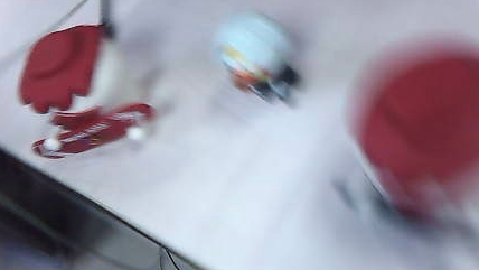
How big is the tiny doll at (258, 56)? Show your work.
Physical span ≈ 5.4 cm
Edges: (239, 14), (278, 98)
Span in pixels = √((278 − 239)² + (98 − 14)²) = 93 px
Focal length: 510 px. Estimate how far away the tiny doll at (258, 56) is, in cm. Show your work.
Depth = focal length × physical span ÷ span in pixels = 510 × 5.4 ÷ 93 = 29.6 cm
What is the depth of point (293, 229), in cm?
26.1
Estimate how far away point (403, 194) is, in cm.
19.0
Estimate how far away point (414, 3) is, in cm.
31.4
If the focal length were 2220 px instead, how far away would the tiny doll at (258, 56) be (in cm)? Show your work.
Depth = focal length × physical span ÷ span in pixels = 2220 × 5.4 ÷ 93 = 128.9 cm
